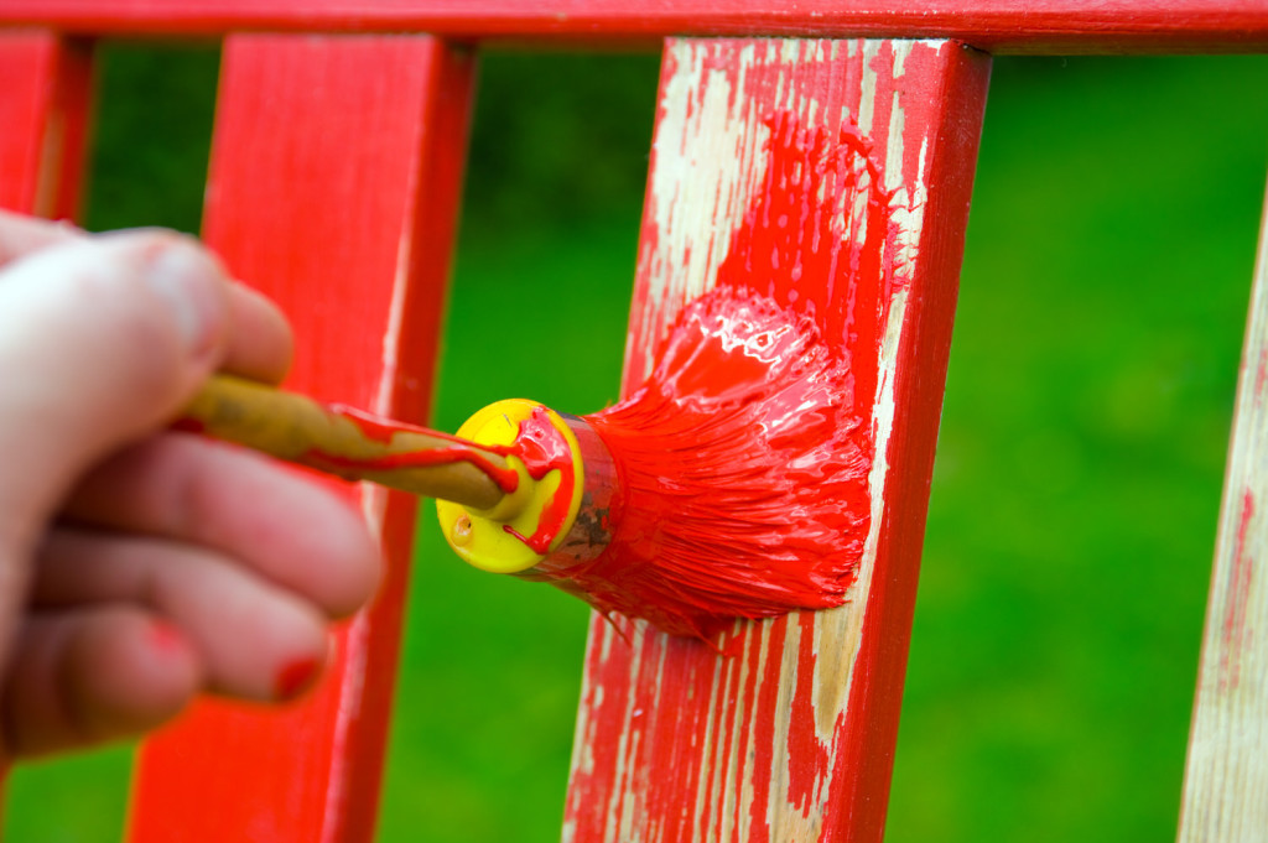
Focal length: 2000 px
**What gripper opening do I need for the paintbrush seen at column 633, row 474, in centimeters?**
I'd say 5.1 cm.

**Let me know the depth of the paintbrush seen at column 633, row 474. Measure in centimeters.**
Estimated at 32.3 cm.

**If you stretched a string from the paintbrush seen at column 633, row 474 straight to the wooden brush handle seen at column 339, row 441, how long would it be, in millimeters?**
roughly 67 mm

